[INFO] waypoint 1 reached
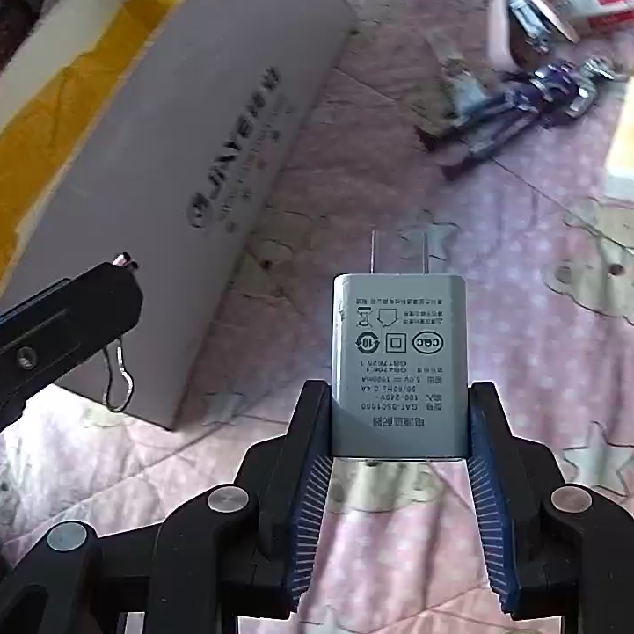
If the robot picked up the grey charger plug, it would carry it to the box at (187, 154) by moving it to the left in the frame.
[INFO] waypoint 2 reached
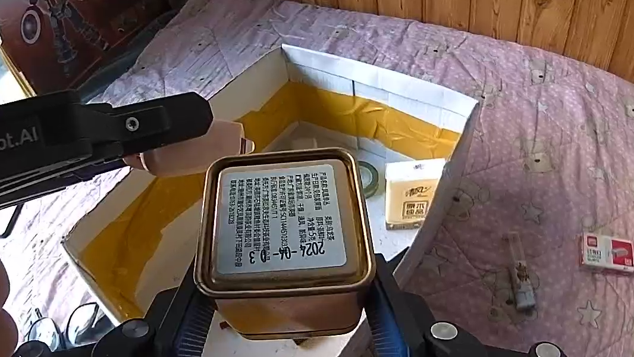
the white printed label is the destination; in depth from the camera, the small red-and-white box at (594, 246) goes closer
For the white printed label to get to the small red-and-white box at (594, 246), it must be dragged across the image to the right.
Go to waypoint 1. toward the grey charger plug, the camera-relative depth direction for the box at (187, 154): closer
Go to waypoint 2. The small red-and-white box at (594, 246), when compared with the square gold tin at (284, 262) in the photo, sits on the right.
